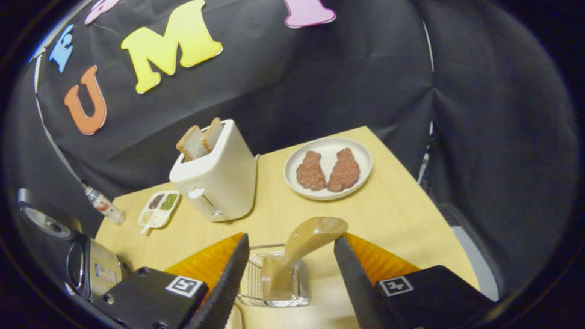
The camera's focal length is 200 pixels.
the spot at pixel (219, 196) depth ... 35.0 centimetres
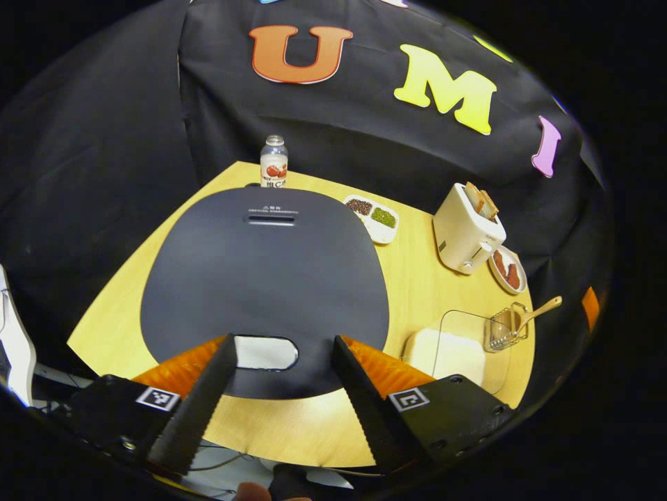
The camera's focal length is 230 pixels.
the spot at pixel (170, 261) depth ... 14.6 centimetres
